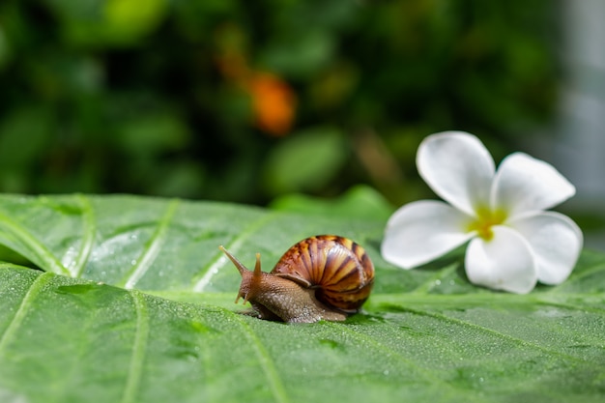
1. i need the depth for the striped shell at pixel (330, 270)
Its depth is about 37.2 cm.
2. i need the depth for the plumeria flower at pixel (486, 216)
Its depth is about 41.1 cm.
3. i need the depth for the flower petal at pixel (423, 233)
Its depth is about 40.6 cm.
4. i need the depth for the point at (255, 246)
Its depth is about 39.4 cm.
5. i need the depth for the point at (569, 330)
Its depth is about 35.0 cm.
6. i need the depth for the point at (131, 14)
Its depth is about 60.1 cm.
